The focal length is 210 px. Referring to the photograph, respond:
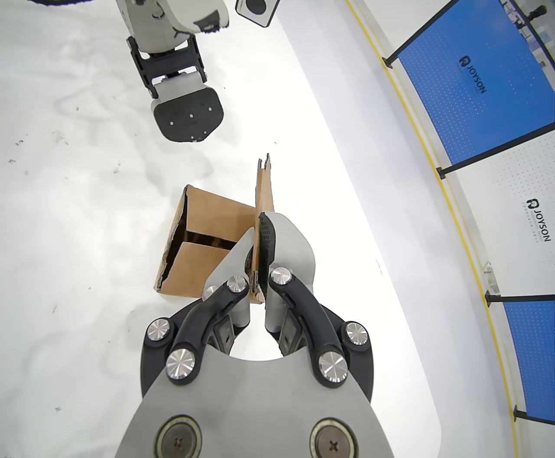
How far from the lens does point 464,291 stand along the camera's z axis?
1.787 metres

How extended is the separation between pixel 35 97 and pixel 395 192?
1.876m

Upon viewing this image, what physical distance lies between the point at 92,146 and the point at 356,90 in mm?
2045

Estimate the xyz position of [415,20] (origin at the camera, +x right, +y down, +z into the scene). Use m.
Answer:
(1.412, -1.927, 1.794)

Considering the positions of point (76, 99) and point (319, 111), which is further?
point (319, 111)

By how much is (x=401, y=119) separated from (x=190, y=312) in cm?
249.7

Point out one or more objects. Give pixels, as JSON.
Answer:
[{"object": "carton", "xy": [204, 242]}]

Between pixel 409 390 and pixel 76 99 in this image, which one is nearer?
pixel 76 99

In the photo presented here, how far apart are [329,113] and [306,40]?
673 millimetres

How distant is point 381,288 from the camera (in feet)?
1.151

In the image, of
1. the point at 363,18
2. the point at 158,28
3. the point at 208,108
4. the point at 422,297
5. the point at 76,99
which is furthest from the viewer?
the point at 363,18

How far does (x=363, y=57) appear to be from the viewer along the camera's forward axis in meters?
1.936

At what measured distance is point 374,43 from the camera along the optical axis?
210.8 centimetres

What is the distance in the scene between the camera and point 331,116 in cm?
148.6

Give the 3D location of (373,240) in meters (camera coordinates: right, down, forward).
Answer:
(0.187, 0.029, 0.369)

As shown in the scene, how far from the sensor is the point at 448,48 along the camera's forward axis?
1702 mm

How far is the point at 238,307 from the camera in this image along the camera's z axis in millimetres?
87

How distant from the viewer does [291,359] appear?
0.205ft
